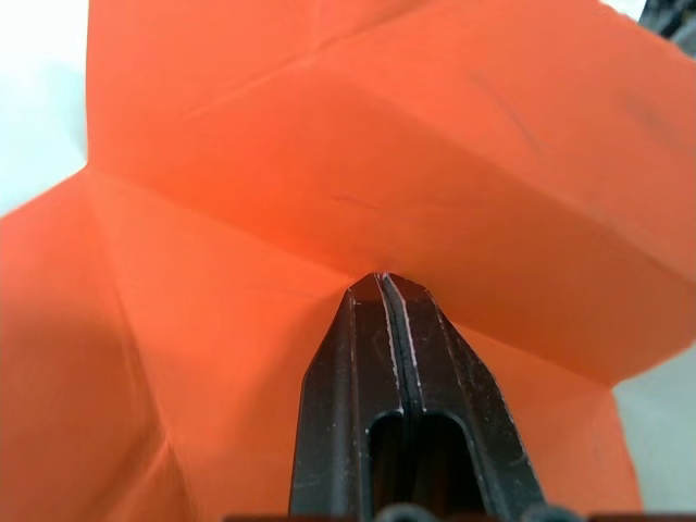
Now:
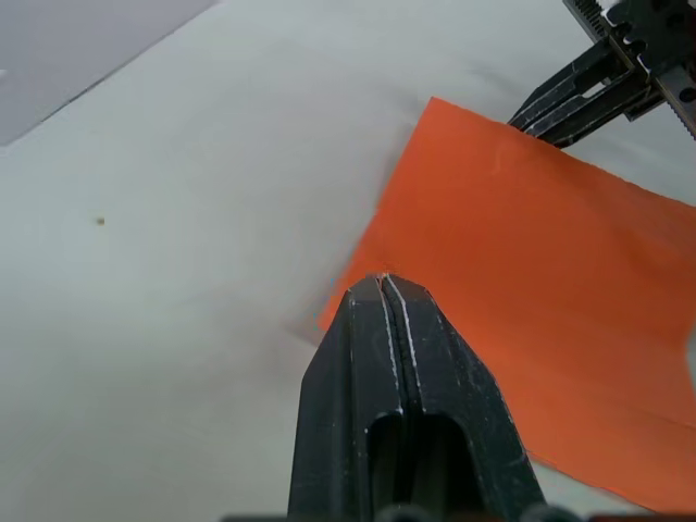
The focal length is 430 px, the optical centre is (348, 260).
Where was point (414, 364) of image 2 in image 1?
on the gripper
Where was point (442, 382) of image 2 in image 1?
on the gripper
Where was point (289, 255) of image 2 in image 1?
out of view
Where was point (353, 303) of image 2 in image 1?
on the gripper
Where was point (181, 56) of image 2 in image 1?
out of view
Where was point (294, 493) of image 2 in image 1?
on the gripper
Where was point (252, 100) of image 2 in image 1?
out of view
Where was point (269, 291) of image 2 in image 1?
out of view
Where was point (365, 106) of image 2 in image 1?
out of view
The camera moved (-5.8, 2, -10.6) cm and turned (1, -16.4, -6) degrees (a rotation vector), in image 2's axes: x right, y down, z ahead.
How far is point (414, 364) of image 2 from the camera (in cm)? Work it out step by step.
Match in image 1: it moves with the camera, so can't triangulate
Depth ≈ 6.3 cm
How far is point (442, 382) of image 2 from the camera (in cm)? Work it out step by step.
Match in image 1: it moves with the camera, so can't triangulate
Depth ≈ 6.2 cm
